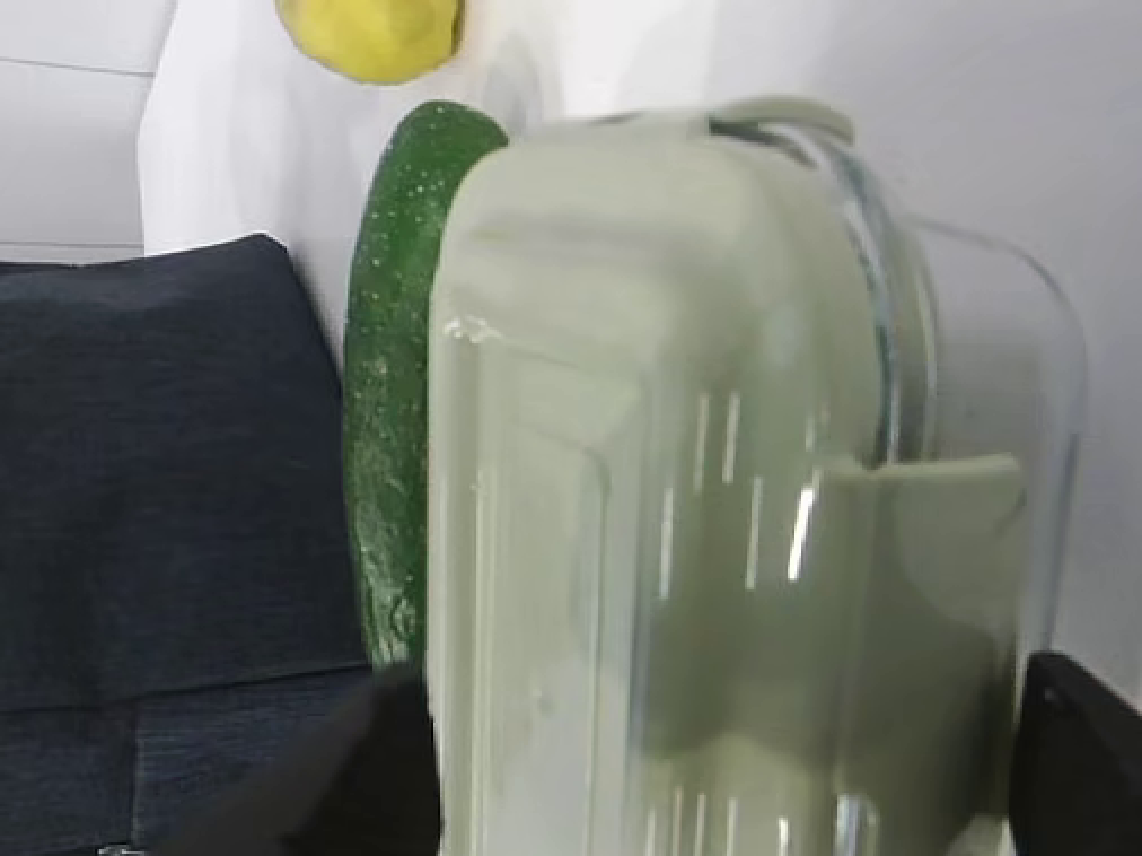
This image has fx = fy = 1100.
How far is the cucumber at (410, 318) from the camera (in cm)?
29.6
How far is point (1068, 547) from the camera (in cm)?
15.2
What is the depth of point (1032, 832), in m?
0.115
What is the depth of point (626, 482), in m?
0.116
